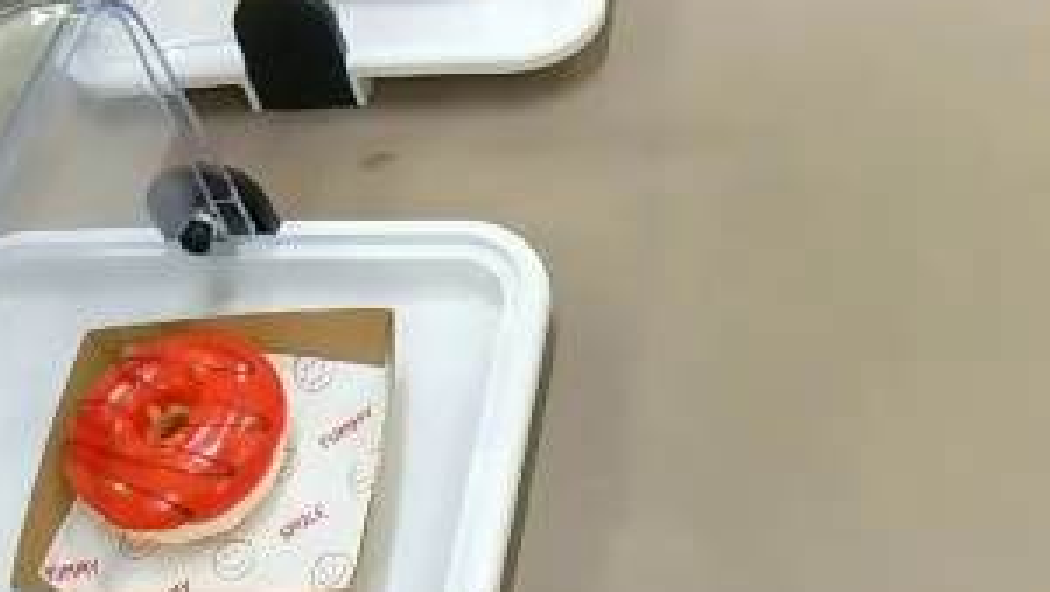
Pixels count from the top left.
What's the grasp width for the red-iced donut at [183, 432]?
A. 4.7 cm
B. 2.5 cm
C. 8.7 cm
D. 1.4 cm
C

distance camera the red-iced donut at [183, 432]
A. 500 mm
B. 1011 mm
A

